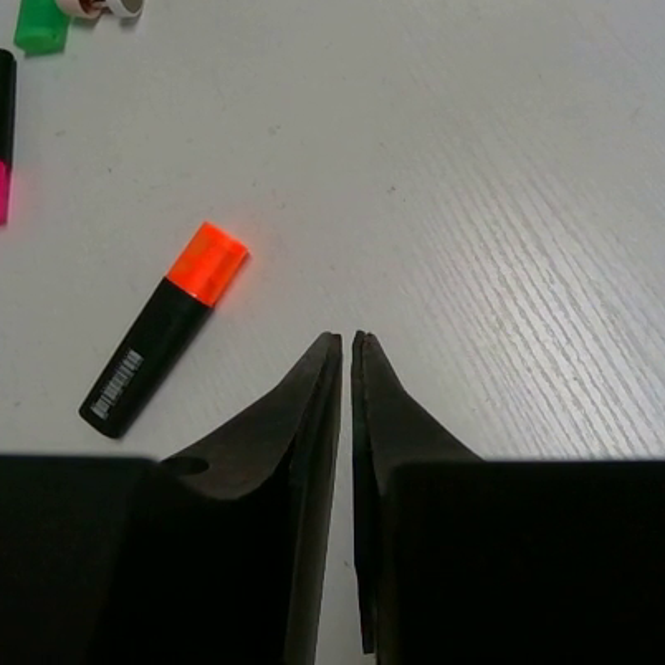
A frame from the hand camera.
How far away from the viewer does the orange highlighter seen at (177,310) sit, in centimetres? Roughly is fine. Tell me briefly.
Depth: 29 centimetres.
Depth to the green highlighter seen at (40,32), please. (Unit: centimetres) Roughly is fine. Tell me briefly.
Somewhere near 36 centimetres.
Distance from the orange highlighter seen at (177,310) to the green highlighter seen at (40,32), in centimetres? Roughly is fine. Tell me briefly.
Around 19 centimetres, point to point.
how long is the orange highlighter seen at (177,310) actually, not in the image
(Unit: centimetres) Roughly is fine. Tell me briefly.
About 10 centimetres, I think.
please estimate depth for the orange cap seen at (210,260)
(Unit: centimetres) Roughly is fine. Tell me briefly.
About 30 centimetres from the camera.
